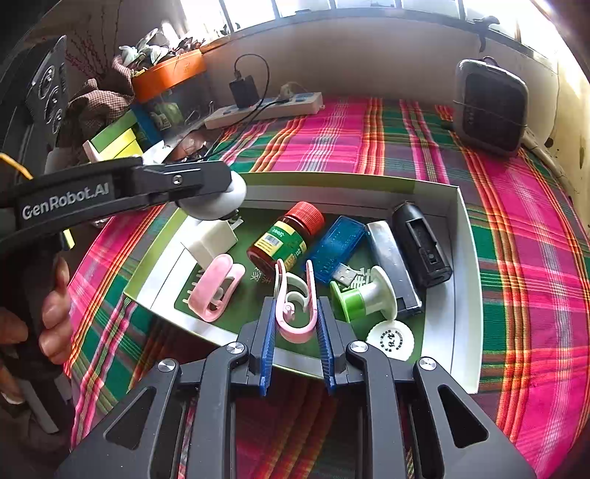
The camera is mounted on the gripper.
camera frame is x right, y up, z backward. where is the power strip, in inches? (0.7, 10.0, -13.5)
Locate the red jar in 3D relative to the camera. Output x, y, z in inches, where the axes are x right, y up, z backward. (-0.1, 0.3, -5.9)
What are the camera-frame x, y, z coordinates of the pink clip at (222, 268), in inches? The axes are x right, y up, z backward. (-1.9, -0.6, -5.9)
